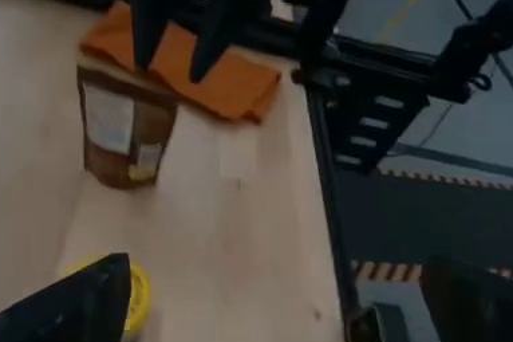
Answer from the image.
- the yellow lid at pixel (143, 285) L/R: left
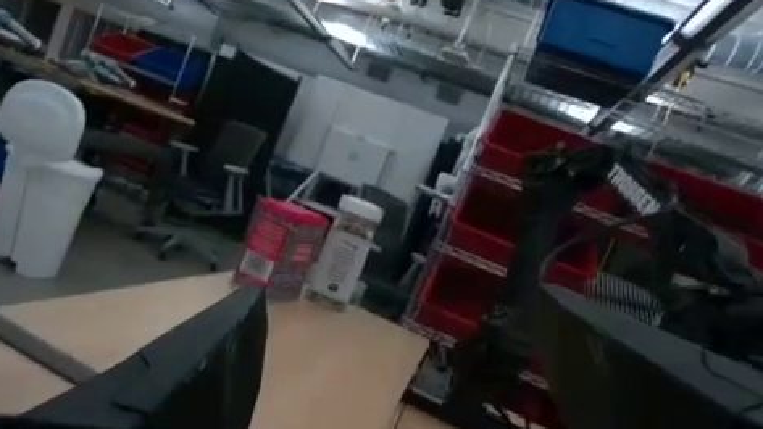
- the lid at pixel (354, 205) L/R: left
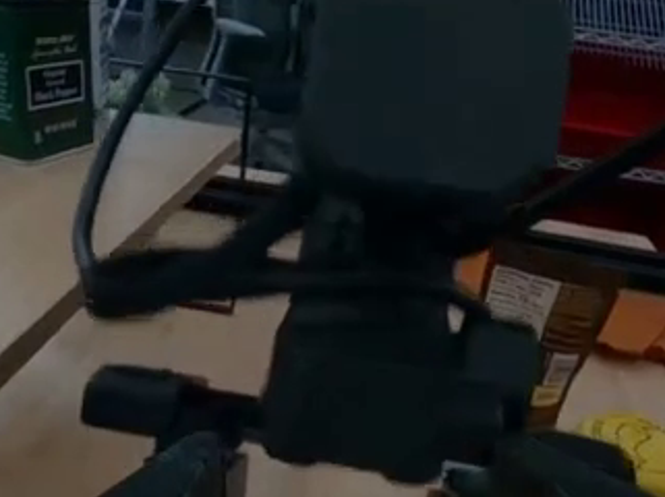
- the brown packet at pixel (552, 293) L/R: right
